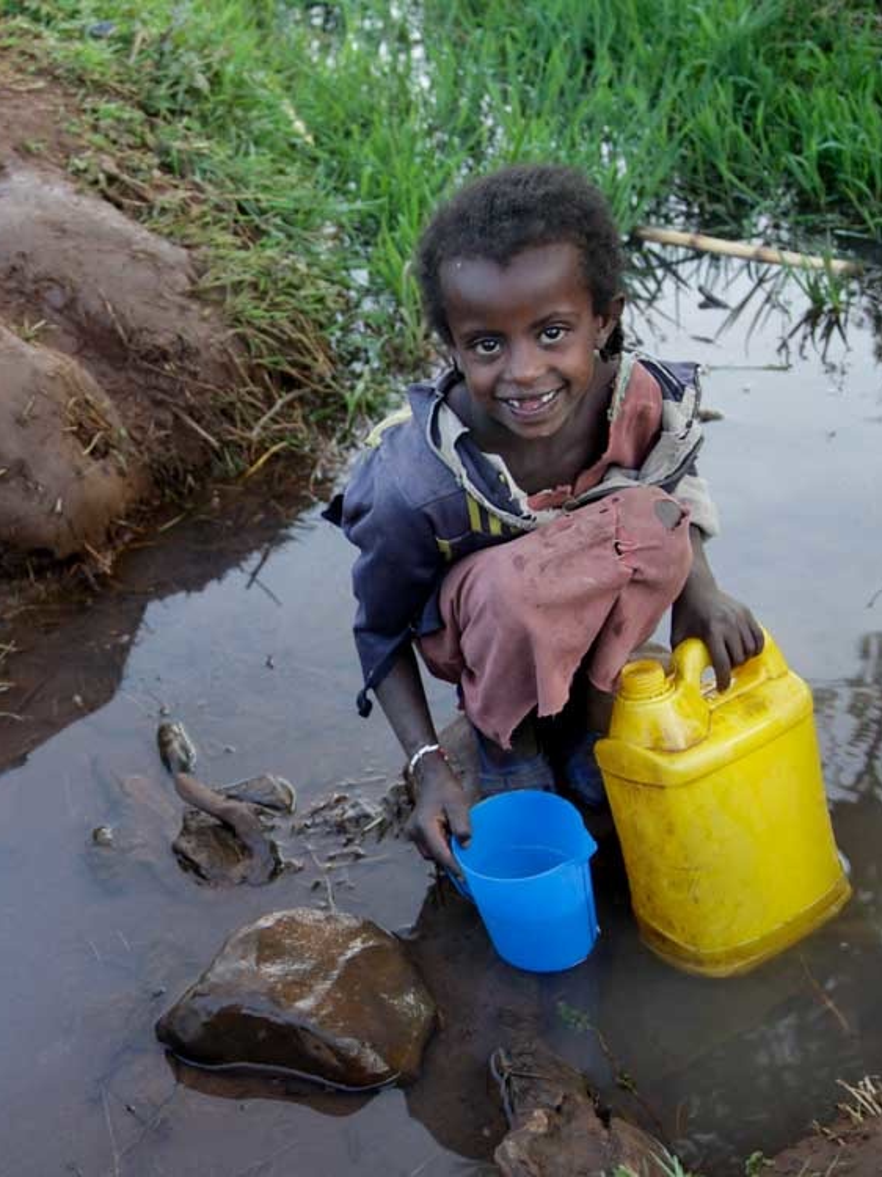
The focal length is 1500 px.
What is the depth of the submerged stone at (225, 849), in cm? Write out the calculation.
Edge pixels: (173, 839), (284, 867)
True span ≈ 21.2 cm
Span in pixels = √((284 − 173)² + (867 − 839)²) = 114 px
Distance from the camera = focal length × true span / span in pixels = 1500 × 21.2 / 114 = 278.9 cm
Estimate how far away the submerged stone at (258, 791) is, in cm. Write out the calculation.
Edge pixels: (221, 788), (294, 809)
True span ≈ 14.9 cm
Span in pixels = √((294 − 221)² + (809 − 788)²) = 76 px
Distance from the camera = focal length × true span / span in pixels = 1500 × 14.9 / 76 = 294.1 cm
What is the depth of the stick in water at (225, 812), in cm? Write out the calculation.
Edge pixels: (164, 720), (267, 882)
True span ≈ 36.0 cm
Span in pixels = √((267 − 164)² + (882 − 720)²) = 192 px
Distance from the camera = focal length × true span / span in pixels = 1500 × 36.0 / 192 = 281.2 cm
